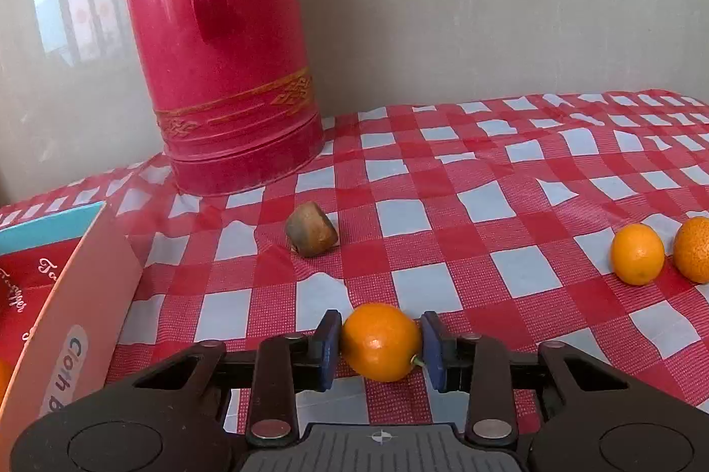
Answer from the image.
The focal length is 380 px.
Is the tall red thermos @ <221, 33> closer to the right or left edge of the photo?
Left

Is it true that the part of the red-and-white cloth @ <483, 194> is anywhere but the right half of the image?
No

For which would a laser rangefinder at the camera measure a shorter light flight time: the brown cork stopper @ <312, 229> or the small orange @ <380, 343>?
The small orange

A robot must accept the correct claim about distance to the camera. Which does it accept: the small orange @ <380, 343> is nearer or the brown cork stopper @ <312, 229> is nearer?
The small orange is nearer

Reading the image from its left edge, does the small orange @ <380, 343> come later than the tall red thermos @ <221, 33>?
Yes

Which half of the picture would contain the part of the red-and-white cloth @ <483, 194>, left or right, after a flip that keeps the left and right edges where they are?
Right

